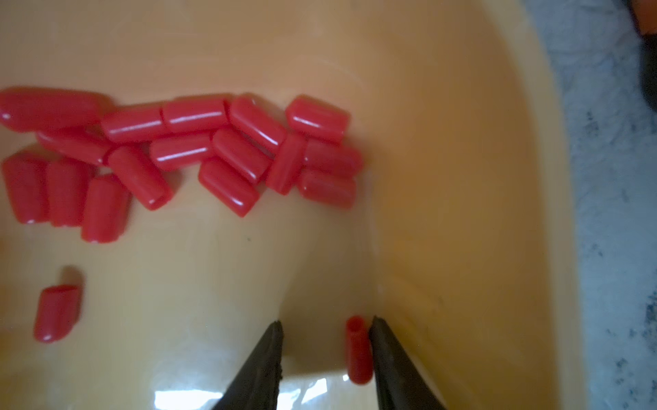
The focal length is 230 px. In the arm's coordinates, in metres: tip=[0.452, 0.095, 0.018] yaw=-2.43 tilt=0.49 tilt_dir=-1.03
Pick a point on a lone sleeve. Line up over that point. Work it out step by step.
Lone sleeve: pixel (56, 312)
Where the gripper would land: (328, 333)
Error right in the image ≈ -0.098 m
Error up in the image ≈ 0.013 m
Image right, in the arm's axes = (cos(yaw), sin(yaw)) = (cos(-2.43), sin(-2.43)) = (-0.757, -0.653)
Image up, in the arm's axes = (-sin(yaw), cos(yaw)) = (0.653, -0.757)
Move = error right * image right + error up * image up = -0.098 * (-0.757, -0.653) + 0.013 * (0.653, -0.757) = (0.083, 0.054) m
New position = tip + move = (0.452, 0.095) + (0.083, 0.054) = (0.535, 0.149) m
Distance to move = sqrt(0.083^2 + 0.054^2) = 0.099 m
Lined up already (within 0.02 m)? 0.099 >= 0.02, so no
